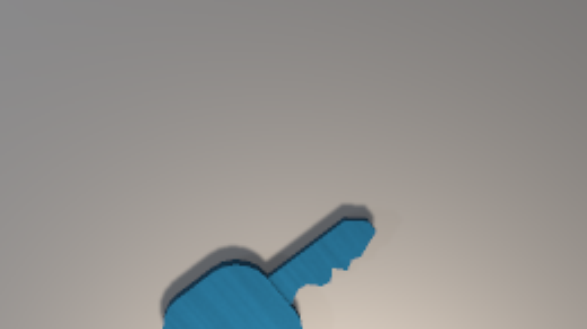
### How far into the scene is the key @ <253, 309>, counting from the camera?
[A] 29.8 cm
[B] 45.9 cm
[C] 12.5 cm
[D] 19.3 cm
D

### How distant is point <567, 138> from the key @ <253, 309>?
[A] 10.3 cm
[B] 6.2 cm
B

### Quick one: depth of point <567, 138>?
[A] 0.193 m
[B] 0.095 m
A

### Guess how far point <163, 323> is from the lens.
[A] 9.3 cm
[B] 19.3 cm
B

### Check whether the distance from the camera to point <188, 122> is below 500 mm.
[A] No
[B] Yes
B

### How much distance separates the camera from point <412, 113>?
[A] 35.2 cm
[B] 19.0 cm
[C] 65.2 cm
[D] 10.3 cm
B

